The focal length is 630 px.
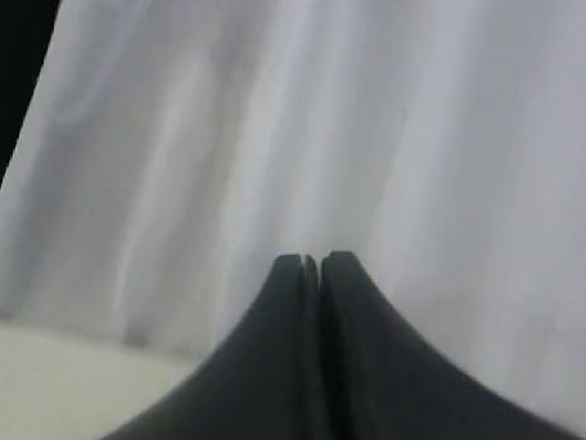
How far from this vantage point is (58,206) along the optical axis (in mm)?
653

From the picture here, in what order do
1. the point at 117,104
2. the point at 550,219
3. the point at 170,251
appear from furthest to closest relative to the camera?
1. the point at 550,219
2. the point at 170,251
3. the point at 117,104

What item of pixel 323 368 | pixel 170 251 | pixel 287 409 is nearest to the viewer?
pixel 287 409

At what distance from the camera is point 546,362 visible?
78.7cm

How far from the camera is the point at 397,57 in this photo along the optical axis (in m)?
0.653

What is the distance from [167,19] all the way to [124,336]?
0.335 meters

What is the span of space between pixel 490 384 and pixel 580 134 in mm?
316

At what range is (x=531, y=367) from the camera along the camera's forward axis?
78.7 cm

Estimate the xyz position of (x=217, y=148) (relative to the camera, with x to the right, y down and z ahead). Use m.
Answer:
(-0.078, -0.074, 0.652)

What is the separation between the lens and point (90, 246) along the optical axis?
668 millimetres

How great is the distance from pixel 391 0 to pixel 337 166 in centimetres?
18.3

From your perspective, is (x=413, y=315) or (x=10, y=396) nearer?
(x=10, y=396)

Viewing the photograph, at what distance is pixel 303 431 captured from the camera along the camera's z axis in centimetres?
6.4

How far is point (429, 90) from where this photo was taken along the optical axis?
2.191ft

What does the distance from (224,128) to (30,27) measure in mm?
252

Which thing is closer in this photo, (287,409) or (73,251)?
(287,409)

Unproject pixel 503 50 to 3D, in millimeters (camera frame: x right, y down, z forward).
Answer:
(226, -182, 664)

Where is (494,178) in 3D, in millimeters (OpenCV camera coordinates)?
(227, -47, 708)

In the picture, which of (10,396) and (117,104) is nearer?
(10,396)

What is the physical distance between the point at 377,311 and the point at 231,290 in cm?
62.6

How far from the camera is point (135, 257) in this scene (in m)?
0.676

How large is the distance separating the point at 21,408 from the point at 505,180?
53.1 centimetres

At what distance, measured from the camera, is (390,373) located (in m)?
0.076
